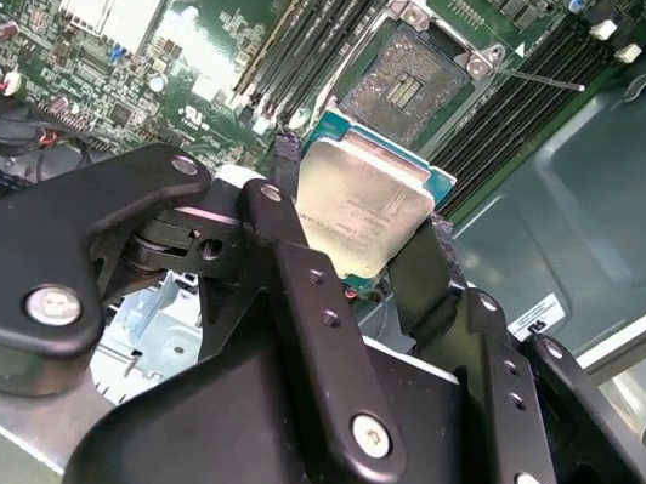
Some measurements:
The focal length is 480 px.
> What's the depth of the cpu at (362, 209) in this frame?
The cpu at (362, 209) is at a depth of 14.6 centimeters.
> What's the z-distance of the thin lever at (538, 78) from the camera?
The camera sees the thin lever at (538, 78) at a depth of 26.9 centimeters.
> Quick one: depth of the spot at pixel (445, 410)?
Seen from the camera, the spot at pixel (445, 410) lies at a depth of 8.5 centimeters.
> What's the z-distance of the spot at pixel (596, 470) from the camera?
The spot at pixel (596, 470) has a depth from the camera of 9.0 centimeters.
> More than 40 centimeters between the camera and the spot at pixel (326, 26)? Return a boolean.
False
> If I'm looking through this camera, how far away is the spot at pixel (357, 307)?
From where the picture was taken, the spot at pixel (357, 307) is about 39.3 centimeters away.
> Verify: the spot at pixel (159, 354) has smaller depth from the camera than the spot at pixel (523, 318). Return a boolean.
False
